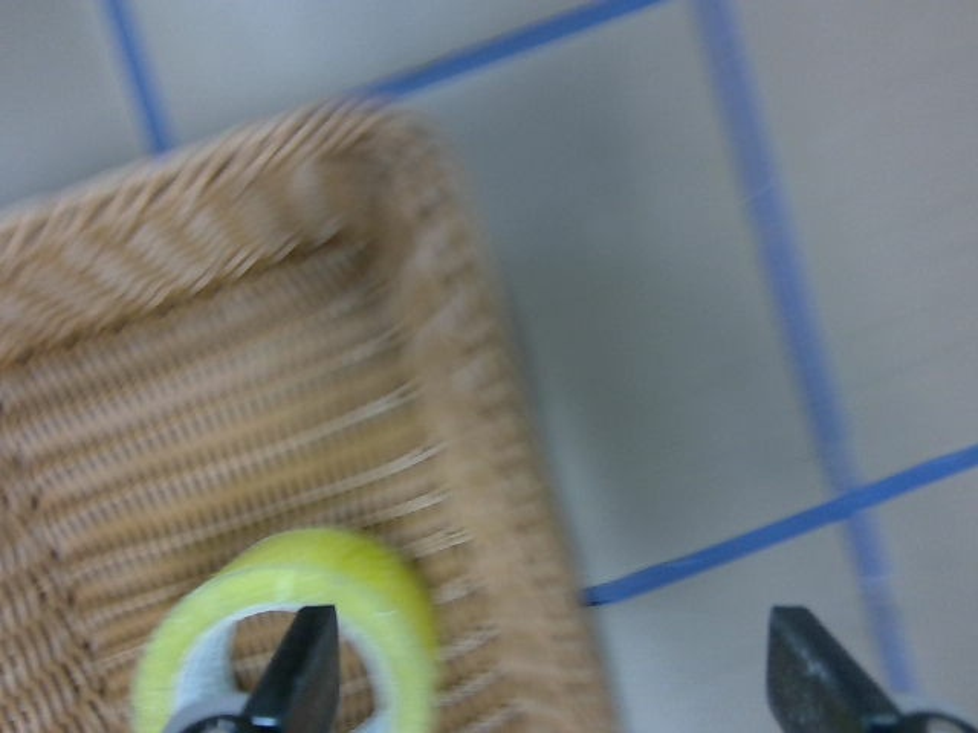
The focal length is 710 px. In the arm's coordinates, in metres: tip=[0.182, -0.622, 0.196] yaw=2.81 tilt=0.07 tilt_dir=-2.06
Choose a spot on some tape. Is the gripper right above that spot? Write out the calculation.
Tape: pixel (300, 568)
Going straight down, the gripper lands at: (523, 510)
Gap right in the image: about -0.086 m
Gap up in the image: about -0.023 m
Image right, in the arm's axes = (cos(yaw), sin(yaw)) = (cos(2.81), sin(2.81)) = (-0.946, 0.326)
Image up, in the arm's axes = (-sin(yaw), cos(yaw)) = (-0.326, -0.946)
Move = gap right * image right + gap up * image up = -0.086 * (-0.946, 0.326) + (-0.023) * (-0.326, -0.946) = (0.089, -0.006) m
Goal = tip + move = (0.182, -0.622) + (0.089, -0.006) = (0.271, -0.628) m
Length of the move = sqrt(0.089^2 + (-0.006)^2) = 0.089 m
Lined up (within 0.02 m)? 0.089 >= 0.02, so no
